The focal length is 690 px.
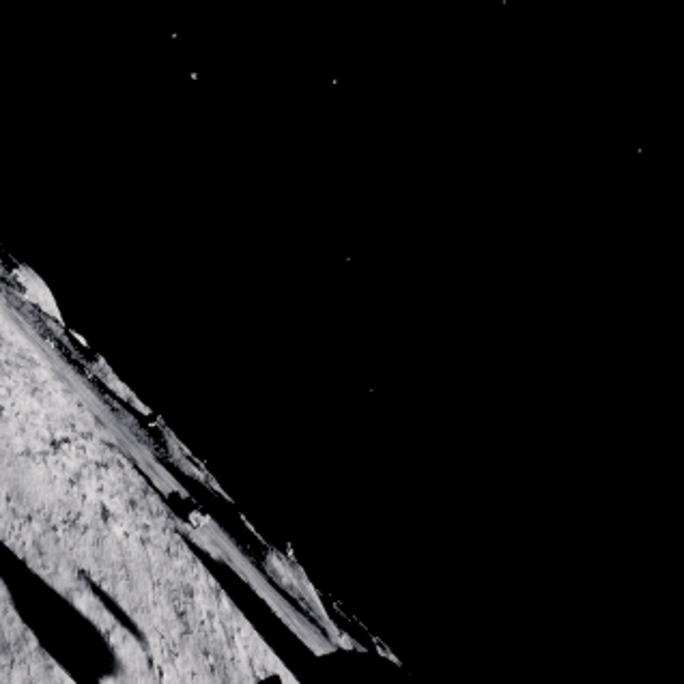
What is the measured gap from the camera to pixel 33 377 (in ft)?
91.0

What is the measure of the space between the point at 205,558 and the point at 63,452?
1568 centimetres

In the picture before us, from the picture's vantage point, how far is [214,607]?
29.7 m

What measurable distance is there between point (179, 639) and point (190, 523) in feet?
58.8

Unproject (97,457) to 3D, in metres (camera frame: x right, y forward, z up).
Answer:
(-10.83, 28.52, -5.06)

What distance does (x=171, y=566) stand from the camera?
88.6ft

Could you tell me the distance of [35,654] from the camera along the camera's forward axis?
1155 cm

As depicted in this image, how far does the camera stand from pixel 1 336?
27622 millimetres

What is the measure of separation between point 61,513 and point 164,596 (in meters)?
6.42

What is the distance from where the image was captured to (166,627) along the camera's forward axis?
69.2ft

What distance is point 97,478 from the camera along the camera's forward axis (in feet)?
84.7

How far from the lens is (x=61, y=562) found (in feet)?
53.2

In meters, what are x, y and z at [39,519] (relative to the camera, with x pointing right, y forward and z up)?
(-8.16, 16.92, -4.75)

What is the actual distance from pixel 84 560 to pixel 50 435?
6887 mm

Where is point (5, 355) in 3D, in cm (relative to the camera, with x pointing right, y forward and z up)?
(-1333, 2541, -51)

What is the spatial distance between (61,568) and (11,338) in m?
17.5

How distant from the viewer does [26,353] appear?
31502 mm
